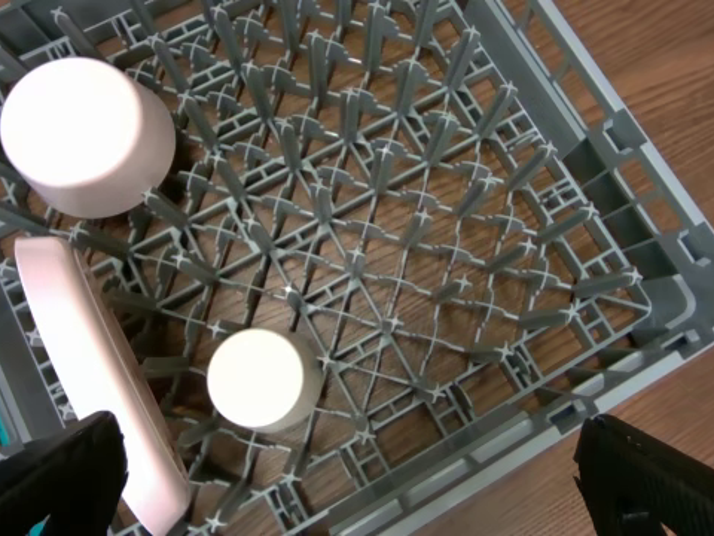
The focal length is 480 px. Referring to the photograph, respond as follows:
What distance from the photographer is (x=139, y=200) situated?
14.33 inches

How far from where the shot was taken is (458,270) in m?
0.406

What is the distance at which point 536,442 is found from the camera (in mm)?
297

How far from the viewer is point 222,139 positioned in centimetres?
41.7

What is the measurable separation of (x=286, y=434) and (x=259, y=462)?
3.1 centimetres

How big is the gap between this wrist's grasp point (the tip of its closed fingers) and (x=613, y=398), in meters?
0.269

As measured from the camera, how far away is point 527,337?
393 mm

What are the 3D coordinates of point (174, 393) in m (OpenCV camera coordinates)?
(-0.147, 0.101, 0.387)

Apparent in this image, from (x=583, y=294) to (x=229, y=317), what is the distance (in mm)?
293

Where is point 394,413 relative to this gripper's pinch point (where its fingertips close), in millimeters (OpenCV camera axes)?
(31, 81, 290)

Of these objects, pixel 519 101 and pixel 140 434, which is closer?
pixel 140 434

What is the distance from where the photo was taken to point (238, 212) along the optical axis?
411mm

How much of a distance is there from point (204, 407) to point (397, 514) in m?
0.174

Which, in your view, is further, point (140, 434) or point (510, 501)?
point (510, 501)

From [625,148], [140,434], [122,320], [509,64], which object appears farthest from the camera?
[509,64]

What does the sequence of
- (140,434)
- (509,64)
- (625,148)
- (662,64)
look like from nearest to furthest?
(140,434) → (625,148) → (509,64) → (662,64)

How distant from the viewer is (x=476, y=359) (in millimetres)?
394

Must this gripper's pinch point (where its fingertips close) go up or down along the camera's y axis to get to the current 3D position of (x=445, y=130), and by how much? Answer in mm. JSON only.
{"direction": "up", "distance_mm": 142}

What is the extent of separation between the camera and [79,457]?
79mm

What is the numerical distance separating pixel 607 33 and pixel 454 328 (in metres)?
0.326

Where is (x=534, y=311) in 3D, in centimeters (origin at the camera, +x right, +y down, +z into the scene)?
(14.3, 3.5, 39.0)

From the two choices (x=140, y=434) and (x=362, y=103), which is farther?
(x=362, y=103)

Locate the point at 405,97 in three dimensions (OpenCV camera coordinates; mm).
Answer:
(41, -145, 409)

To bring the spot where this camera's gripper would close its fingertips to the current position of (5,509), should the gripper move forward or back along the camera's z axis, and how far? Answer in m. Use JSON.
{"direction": "back", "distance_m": 0.032}

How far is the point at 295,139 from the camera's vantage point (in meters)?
0.379

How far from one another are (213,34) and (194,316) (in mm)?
253

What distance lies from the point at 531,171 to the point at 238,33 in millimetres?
285
